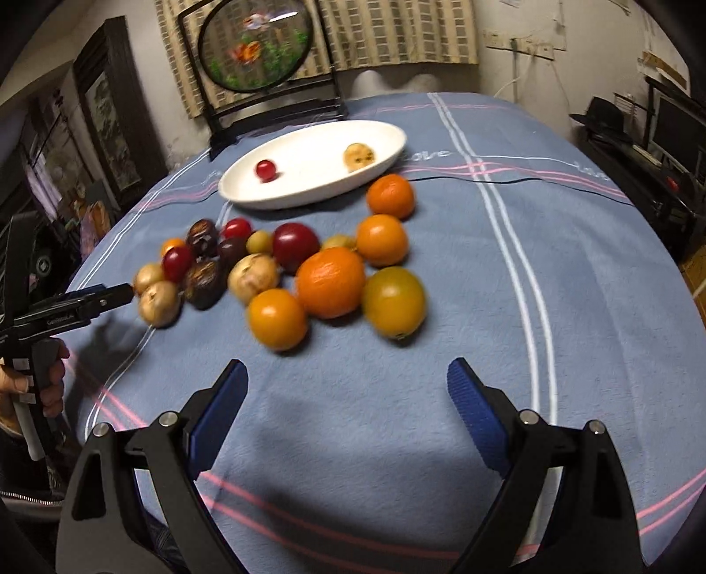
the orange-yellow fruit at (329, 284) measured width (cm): 4.3
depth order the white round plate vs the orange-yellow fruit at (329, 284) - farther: white round plate
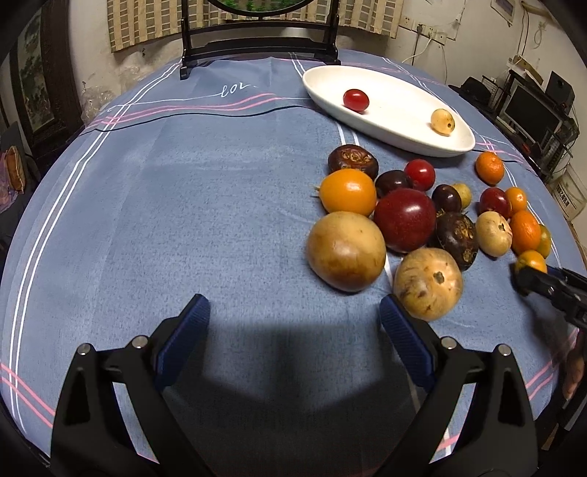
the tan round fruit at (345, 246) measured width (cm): 4.3
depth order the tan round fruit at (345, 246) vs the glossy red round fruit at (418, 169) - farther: glossy red round fruit
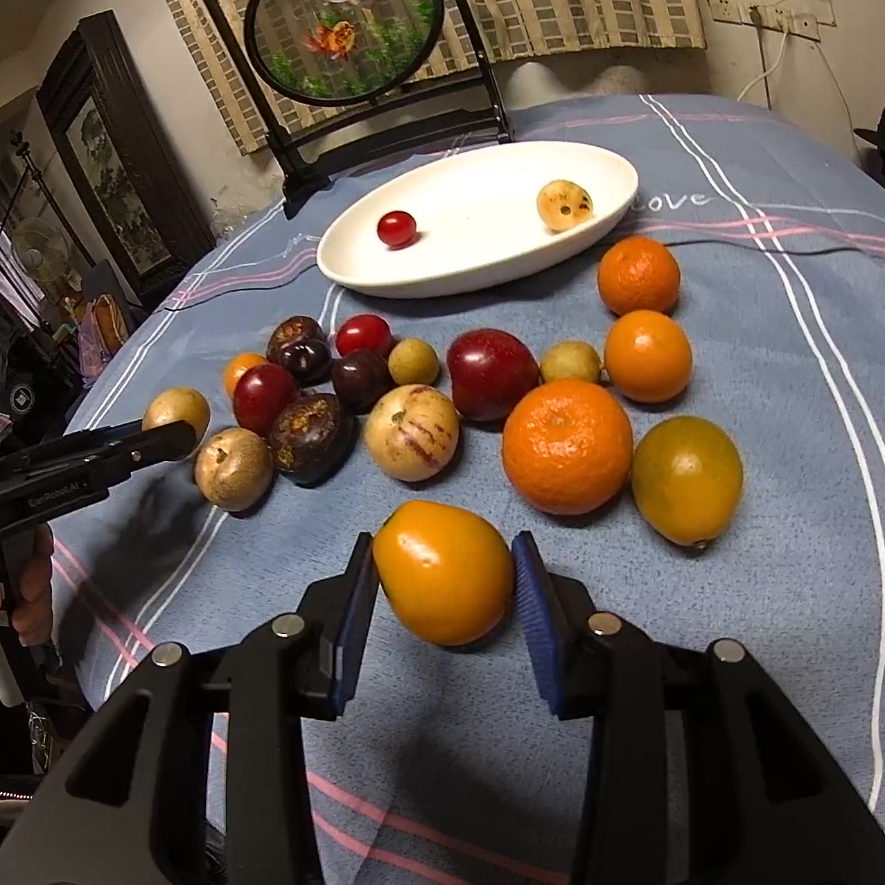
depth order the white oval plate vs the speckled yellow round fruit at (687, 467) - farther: white oval plate
